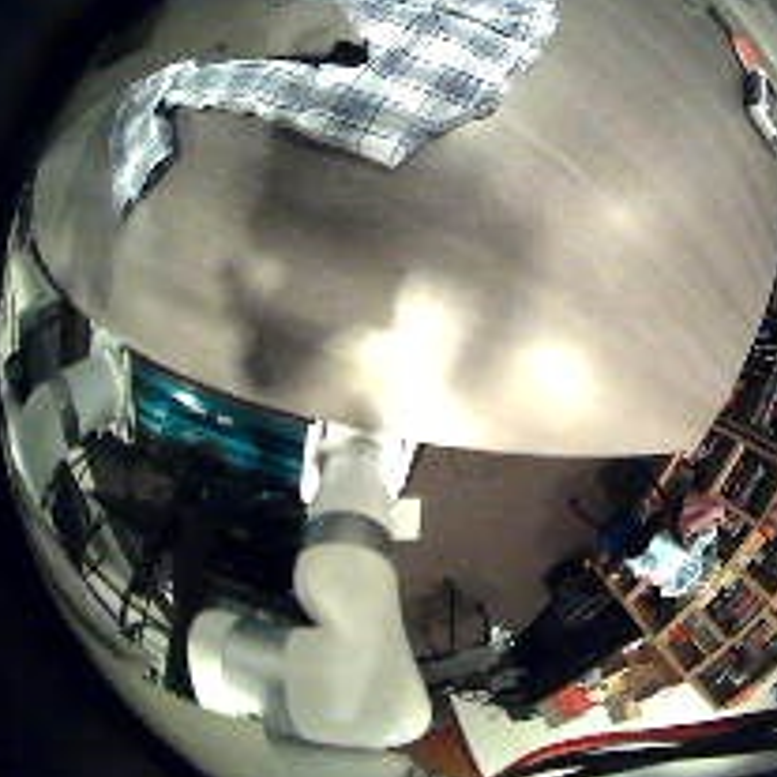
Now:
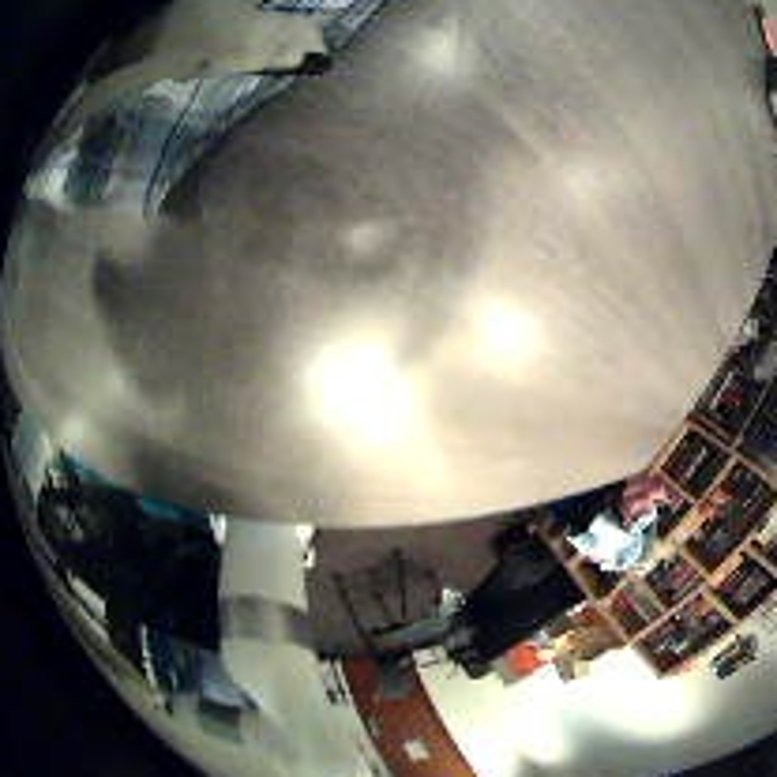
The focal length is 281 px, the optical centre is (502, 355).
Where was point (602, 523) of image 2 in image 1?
[660, 543]
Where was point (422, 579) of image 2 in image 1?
[472, 613]
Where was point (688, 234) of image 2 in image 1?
[693, 225]
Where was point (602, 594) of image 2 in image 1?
[660, 628]
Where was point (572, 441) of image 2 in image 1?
[626, 390]
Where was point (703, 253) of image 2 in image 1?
[710, 240]
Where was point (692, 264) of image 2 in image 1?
[701, 248]
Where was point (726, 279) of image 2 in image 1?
[737, 264]
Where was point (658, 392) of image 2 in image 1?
[695, 359]
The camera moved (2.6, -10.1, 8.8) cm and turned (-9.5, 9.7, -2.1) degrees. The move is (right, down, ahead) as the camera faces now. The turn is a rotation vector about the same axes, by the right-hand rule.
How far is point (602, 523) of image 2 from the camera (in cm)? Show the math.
Same point in image 1: (660, 543)
Lens distortion: too large to triangulate
Depth by eye ≈ 107.0 cm
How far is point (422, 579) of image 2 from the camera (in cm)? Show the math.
Same point in image 1: (472, 613)
Lens distortion: too large to triangulate
Depth by eye ≈ 172.1 cm
